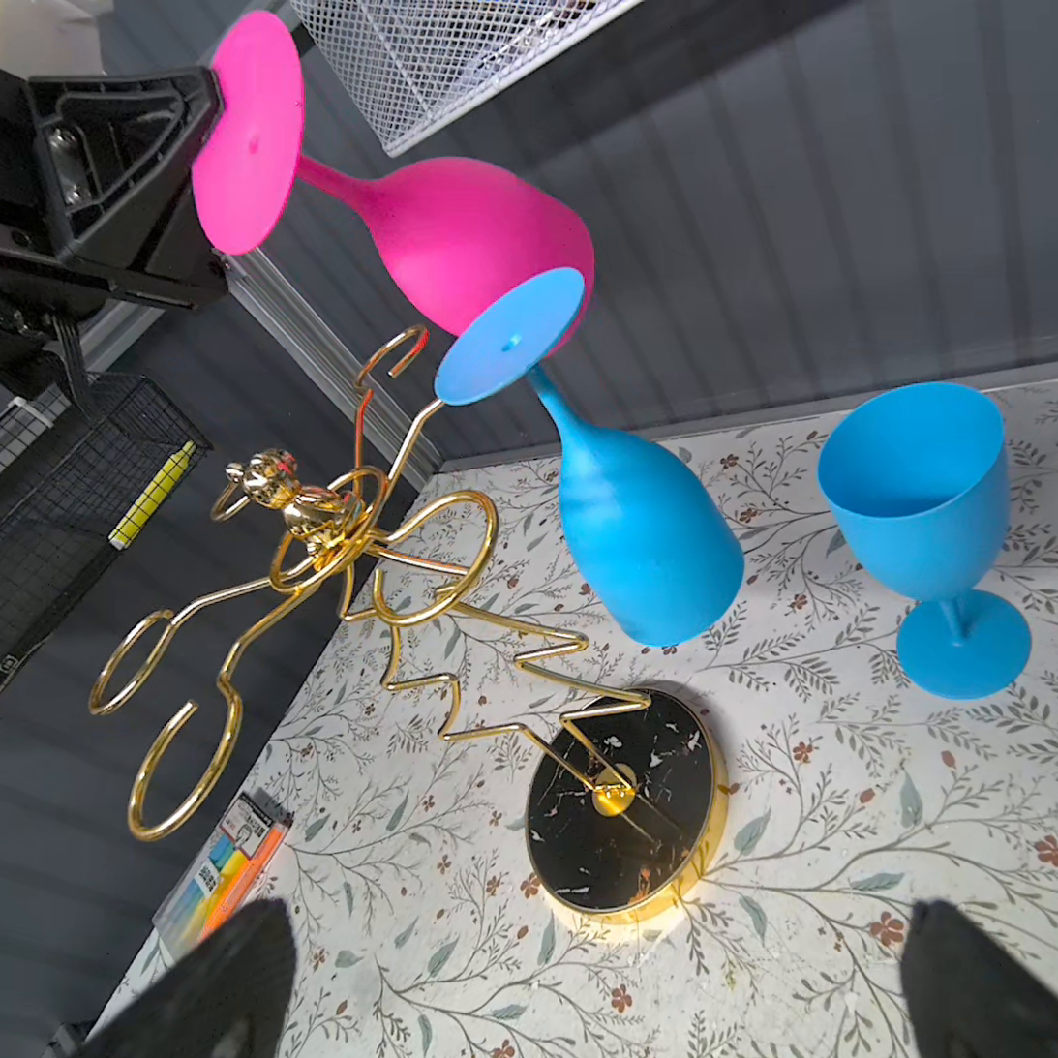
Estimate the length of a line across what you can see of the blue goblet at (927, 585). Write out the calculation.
Real size ≈ 18.4 cm
Edge pixels: (903, 387), (941, 696)
Apparent size = √((941 − 903)² + (696 − 387)²) = 311 px
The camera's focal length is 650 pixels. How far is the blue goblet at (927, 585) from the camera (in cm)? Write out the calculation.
Distance from the camera = focal length × real size ÷ apparent size = 650 × 18.4 ÷ 311 = 38.5 cm
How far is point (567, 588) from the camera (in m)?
0.651
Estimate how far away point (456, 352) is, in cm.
29.0
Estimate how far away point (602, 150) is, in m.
0.533
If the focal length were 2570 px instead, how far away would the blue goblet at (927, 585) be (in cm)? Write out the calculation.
Distance from the camera = focal length × real size ÷ apparent size = 2570 × 18.4 ÷ 311 = 152.1 cm
